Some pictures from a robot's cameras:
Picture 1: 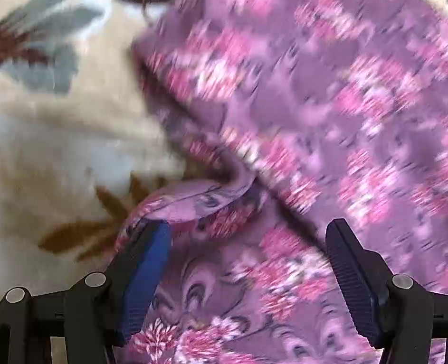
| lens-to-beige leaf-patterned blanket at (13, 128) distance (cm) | 13.6 |
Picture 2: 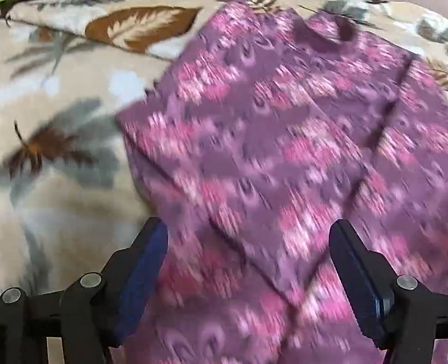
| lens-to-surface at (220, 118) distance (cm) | 26.4 |
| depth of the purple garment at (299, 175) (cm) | 25.4 |
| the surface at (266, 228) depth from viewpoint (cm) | 21.9 |
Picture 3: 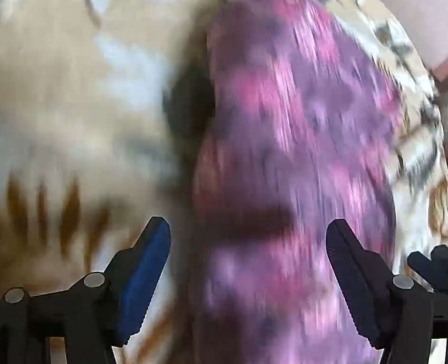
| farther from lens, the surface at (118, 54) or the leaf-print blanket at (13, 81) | surface at (118, 54) |
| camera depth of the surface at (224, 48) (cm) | 17.1 |
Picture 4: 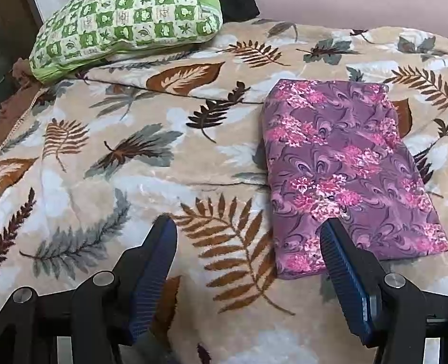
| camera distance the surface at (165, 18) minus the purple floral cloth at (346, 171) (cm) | 23.4 |
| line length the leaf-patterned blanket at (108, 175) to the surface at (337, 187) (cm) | 32.4 |
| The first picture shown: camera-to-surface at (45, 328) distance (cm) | 6.5 |
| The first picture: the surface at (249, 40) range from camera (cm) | 18.9 |
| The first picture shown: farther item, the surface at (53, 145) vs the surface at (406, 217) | surface at (406, 217) |
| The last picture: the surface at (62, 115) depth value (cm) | 56.1 |
